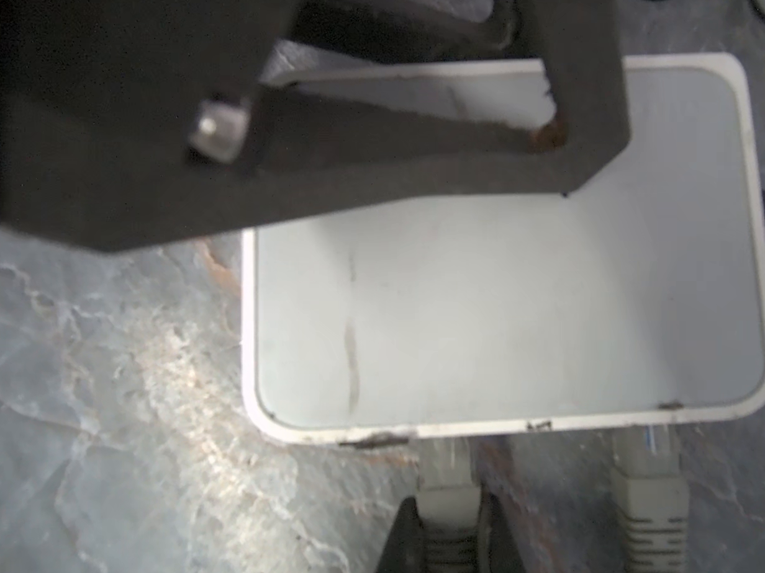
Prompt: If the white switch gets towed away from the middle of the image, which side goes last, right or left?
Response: left

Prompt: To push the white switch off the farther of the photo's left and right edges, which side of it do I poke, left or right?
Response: right

